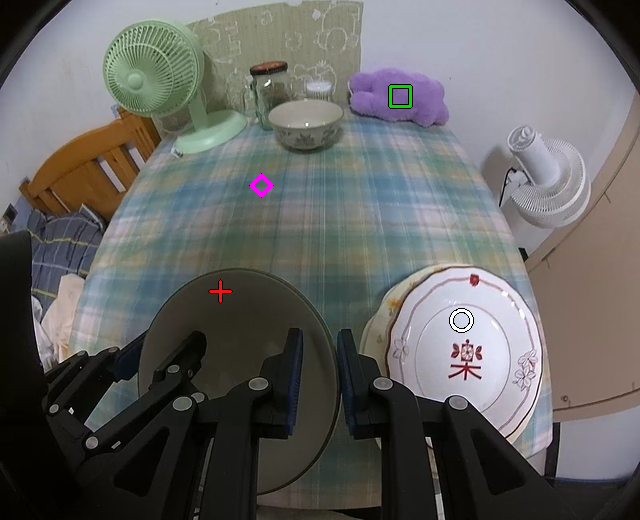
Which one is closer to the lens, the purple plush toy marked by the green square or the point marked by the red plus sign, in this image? the point marked by the red plus sign
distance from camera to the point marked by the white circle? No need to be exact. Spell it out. twenty-one centimetres
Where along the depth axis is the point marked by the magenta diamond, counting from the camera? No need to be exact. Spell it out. thirty-five centimetres
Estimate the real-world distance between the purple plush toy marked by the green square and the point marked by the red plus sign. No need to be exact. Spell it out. fifty-one centimetres
